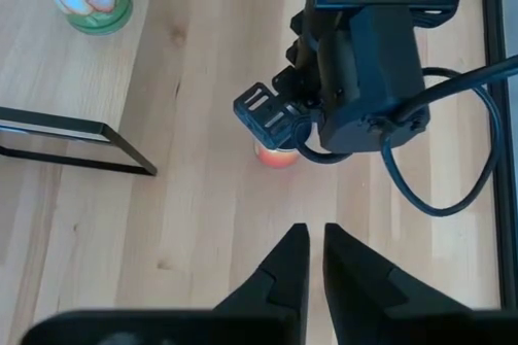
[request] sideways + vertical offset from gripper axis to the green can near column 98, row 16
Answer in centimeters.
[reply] 17.9 centimeters to the left, 9.4 centimeters up
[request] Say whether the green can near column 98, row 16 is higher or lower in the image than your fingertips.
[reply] higher
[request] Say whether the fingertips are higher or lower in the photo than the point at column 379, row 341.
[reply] higher
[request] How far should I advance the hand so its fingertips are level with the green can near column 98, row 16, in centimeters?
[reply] about 25.2 centimeters
